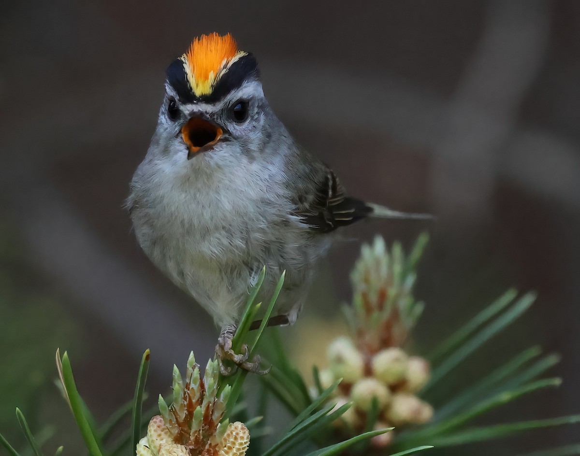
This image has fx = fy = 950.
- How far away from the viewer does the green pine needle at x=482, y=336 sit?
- about 0.177 m
